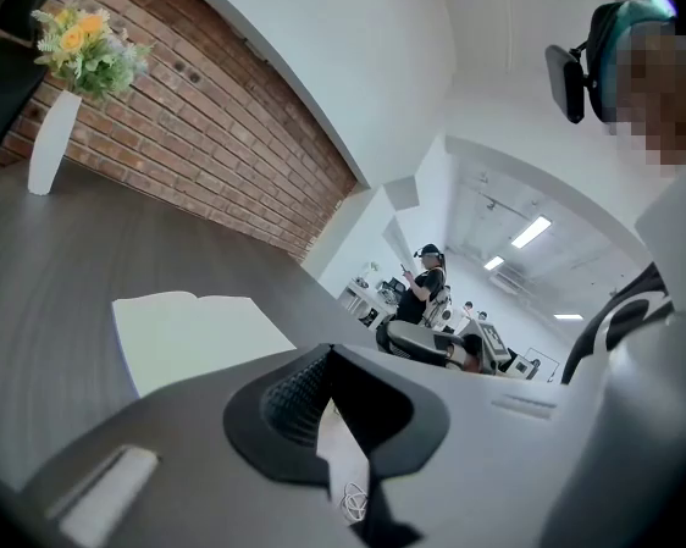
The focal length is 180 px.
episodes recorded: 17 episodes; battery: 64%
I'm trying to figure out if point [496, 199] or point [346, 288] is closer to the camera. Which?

point [346, 288]

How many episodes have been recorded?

17 episodes

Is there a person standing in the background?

Yes, a person is standing in the background.

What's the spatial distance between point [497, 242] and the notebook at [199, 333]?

approx. 5.24 meters

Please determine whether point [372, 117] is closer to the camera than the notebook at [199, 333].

no

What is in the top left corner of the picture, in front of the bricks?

A vase of flowers

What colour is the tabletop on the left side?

The tabletop is dark grey.

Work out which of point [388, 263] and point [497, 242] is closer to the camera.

point [388, 263]

